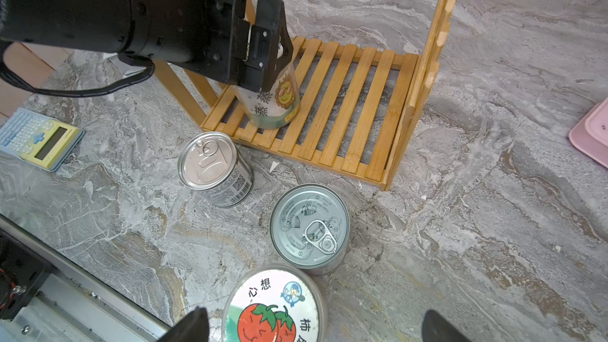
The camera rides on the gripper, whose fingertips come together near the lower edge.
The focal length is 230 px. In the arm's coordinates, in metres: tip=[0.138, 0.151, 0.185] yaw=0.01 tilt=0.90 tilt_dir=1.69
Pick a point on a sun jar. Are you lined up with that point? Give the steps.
Sun jar: pixel (273, 103)
Where the gripper would land, going straight down: (337, 309)
Gap right in the image ≈ -0.070 m
Gap up in the image ≈ 0.221 m
Image right, in the arm's axes = (cos(yaw), sin(yaw)) = (cos(0.01), sin(0.01)) = (1.000, 0.010)
Image up, in the arm's axes = (-sin(yaw), cos(yaw)) = (-0.010, 1.000)
Move = gap right × image right + gap up × image up = -0.070 × (1.000, 0.010) + 0.221 × (-0.010, 1.000) = (-0.072, 0.220) m
Target = tip + move = (0.138, 0.151) + (-0.072, 0.220) = (0.066, 0.371) m
Distance to move = √((-0.072)² + 0.220²) = 0.231 m
Lined up (within 0.02 m)? 0.231 ≥ 0.02, so no
